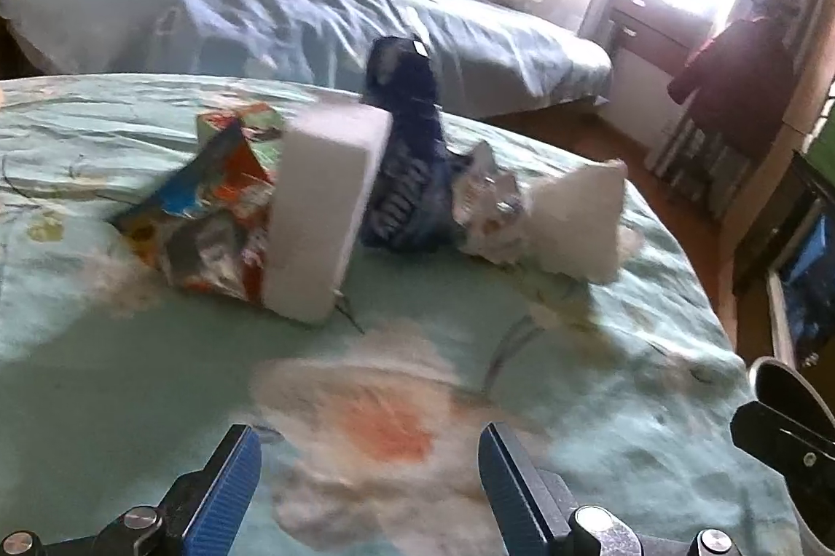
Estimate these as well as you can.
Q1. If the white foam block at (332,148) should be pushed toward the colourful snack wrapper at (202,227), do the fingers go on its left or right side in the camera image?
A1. right

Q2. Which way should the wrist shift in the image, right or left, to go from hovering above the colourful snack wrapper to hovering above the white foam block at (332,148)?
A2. right

